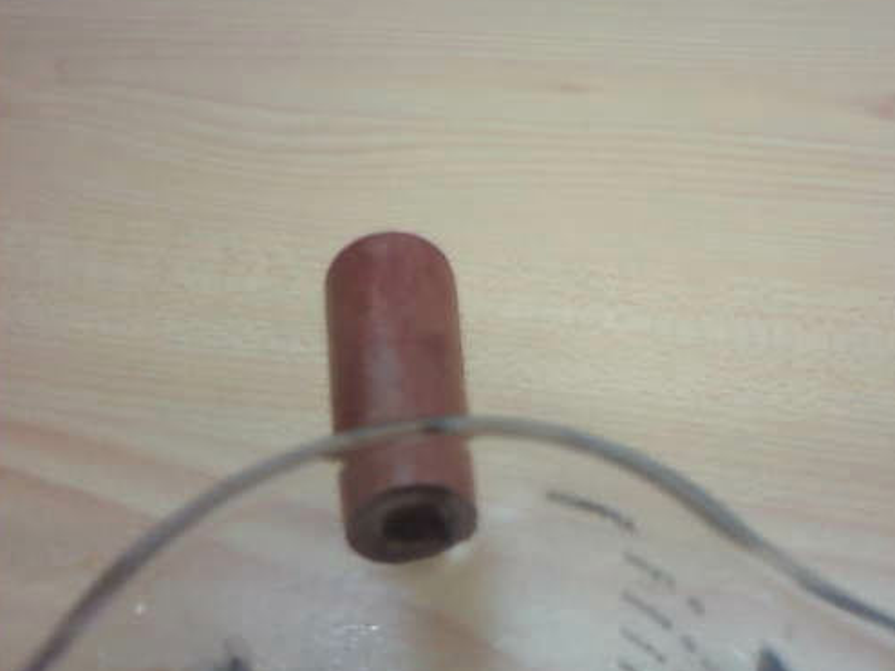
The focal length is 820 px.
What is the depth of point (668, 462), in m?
0.14
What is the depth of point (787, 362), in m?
0.16
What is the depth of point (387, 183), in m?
0.21
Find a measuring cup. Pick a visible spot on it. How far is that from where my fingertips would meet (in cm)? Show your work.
Where the fingertips would meet: pixel (494, 666), depth ~ 9.6 cm
Measuring cup: pixel (615, 633), depth ~ 11.6 cm
Forward = object depth - fingertip depth = 11.6 - 9.6 = 2.0 cm
Right of the fingertips ~ 1.5 cm
Down from the fingertips ~ 0.3 cm
Total distance = sqrt(forward**2 + right**2 + down**2) = sqrt(2.0**2 + 1.5**2 + 0.3**2) = 2.5 cm
